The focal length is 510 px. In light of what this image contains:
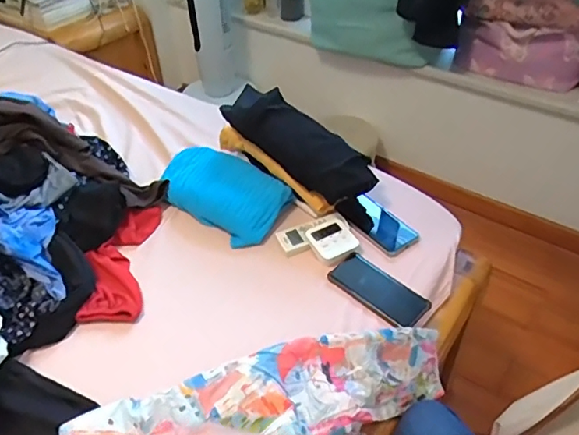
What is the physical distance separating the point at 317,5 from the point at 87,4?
0.888 meters

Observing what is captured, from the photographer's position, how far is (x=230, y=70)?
1.875 meters

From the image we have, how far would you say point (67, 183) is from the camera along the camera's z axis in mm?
953

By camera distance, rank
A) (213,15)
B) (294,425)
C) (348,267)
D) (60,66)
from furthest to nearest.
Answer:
(213,15), (60,66), (348,267), (294,425)

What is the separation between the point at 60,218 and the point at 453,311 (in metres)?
0.716

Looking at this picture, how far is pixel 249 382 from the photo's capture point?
64.2cm

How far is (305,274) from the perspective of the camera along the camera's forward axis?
2.887ft

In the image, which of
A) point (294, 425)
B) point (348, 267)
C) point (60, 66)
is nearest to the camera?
point (294, 425)

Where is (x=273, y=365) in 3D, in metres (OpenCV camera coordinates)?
(-0.021, 0.193, 0.671)

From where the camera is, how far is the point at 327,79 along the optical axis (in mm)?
1837

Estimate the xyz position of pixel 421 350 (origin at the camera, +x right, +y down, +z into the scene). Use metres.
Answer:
(0.199, 0.201, 0.774)

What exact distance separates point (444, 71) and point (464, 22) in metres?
0.149

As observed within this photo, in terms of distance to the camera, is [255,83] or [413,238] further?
[255,83]

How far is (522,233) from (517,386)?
573mm

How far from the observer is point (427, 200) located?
100.3cm

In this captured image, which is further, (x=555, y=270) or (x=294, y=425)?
(x=555, y=270)

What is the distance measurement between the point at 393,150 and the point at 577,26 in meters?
0.703

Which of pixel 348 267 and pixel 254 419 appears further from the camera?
pixel 348 267

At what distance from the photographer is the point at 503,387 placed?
122.1 cm

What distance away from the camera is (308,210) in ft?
3.231

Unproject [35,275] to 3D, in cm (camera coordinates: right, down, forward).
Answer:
(-40.5, 9.3, 81.7)

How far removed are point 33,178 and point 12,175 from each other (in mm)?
35

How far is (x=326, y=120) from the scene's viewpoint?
1944 mm
